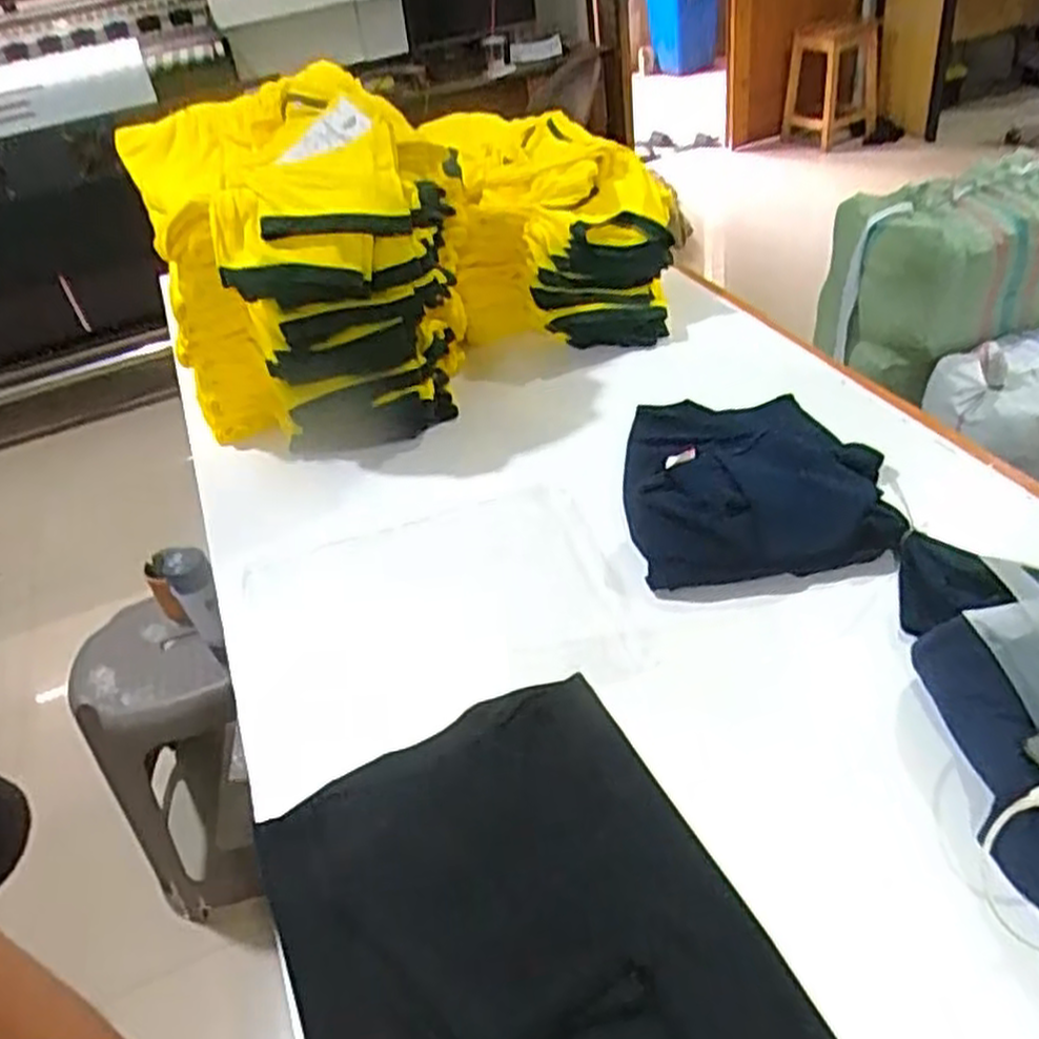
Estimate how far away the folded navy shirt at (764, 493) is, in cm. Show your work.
Opposite edges: (626, 521), (908, 521)
Physical size ≈ 29.7 cm
Size in pixels = 908 - 626 = 282 px
Focal length ≈ 830 px
Distance = focal length × physical size / size in pixels = 830 × 29.7 / 282 = 87.4 cm
